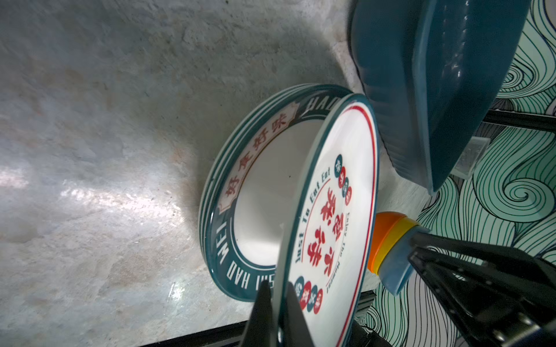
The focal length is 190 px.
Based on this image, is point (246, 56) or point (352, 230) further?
point (352, 230)

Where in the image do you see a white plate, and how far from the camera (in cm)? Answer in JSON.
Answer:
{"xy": [334, 217], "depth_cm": 17.0}

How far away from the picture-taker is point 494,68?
32.9cm

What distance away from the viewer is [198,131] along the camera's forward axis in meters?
0.134

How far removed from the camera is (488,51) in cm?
31.3

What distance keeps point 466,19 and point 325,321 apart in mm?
442

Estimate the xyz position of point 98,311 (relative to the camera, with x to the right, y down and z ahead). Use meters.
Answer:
(-0.124, 0.088, 0.138)

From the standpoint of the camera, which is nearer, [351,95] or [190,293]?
[351,95]

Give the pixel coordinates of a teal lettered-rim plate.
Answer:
[258,192]

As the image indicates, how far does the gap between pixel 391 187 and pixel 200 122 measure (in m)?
0.413

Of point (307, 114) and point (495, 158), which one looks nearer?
point (307, 114)

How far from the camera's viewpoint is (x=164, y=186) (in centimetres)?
13.4

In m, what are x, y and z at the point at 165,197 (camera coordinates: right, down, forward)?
(-0.076, 0.012, 0.137)

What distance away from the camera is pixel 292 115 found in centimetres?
14.1

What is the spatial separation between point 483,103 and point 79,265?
581 mm

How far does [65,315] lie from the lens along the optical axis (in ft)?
0.413

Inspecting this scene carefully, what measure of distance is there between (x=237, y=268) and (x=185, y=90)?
0.135 meters

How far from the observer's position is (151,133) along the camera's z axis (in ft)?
0.386

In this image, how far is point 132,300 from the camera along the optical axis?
0.150m
